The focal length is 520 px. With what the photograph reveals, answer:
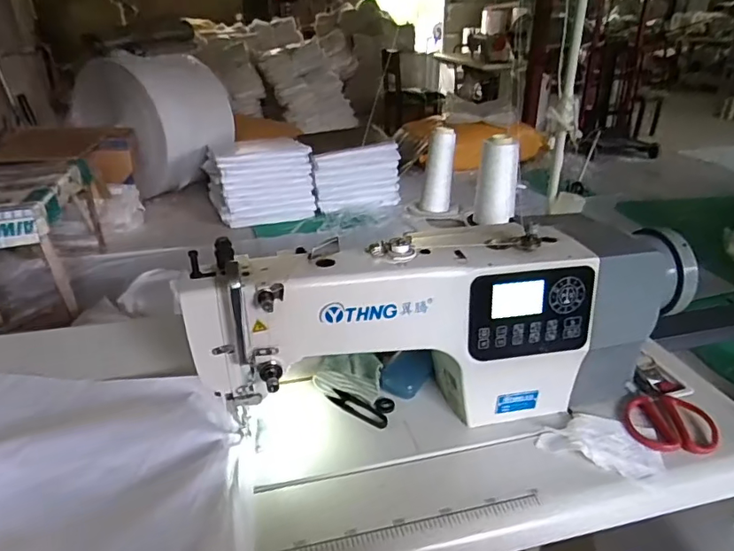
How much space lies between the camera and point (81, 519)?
53.7 cm

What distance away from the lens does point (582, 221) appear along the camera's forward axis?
71.0 cm

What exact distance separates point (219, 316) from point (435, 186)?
0.66m

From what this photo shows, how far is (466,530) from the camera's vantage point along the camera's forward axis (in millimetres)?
543

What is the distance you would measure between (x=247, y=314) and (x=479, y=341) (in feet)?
0.86

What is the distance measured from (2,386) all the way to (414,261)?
0.60 m

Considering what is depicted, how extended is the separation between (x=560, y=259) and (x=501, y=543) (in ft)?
1.02

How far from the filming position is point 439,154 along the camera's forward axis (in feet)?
3.47

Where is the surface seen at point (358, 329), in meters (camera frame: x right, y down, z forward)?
(-0.010, 0.060, 0.569)

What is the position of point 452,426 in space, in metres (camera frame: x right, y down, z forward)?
(0.110, 0.194, 0.666)

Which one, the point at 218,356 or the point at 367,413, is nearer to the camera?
the point at 218,356

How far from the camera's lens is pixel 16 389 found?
0.72 meters

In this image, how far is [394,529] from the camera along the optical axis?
0.54 m

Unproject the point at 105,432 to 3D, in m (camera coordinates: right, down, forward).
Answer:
(-0.321, 0.193, 0.638)

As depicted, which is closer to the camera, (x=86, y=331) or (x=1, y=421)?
(x=1, y=421)

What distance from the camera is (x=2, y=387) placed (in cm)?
72.1

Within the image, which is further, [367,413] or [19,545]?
[367,413]

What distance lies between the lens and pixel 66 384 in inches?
28.94

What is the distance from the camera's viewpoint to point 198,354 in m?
0.54

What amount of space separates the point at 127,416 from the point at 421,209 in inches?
27.39

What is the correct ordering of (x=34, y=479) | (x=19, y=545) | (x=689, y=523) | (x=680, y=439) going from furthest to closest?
(x=689, y=523), (x=680, y=439), (x=34, y=479), (x=19, y=545)

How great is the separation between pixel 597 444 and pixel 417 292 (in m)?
0.29

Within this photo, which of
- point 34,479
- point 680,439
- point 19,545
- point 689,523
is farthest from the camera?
point 689,523
